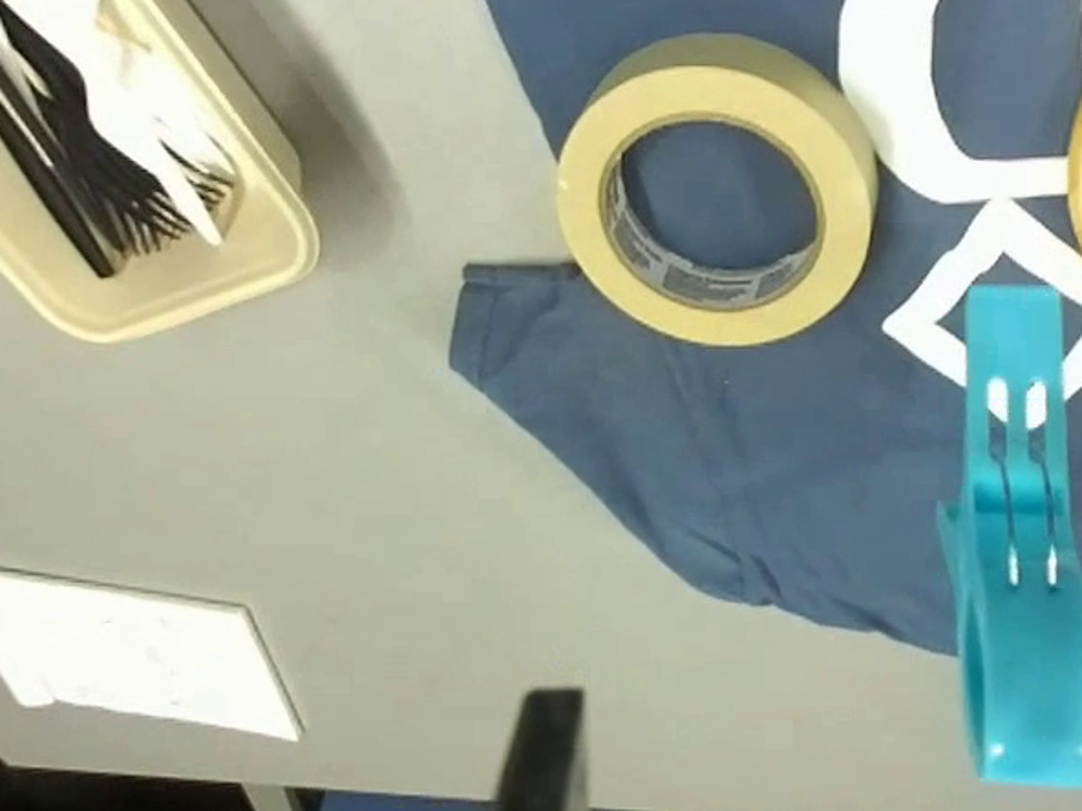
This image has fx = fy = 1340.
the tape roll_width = 11 cm
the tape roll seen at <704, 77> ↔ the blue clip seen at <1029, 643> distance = 25 cm
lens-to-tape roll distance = 44 cm
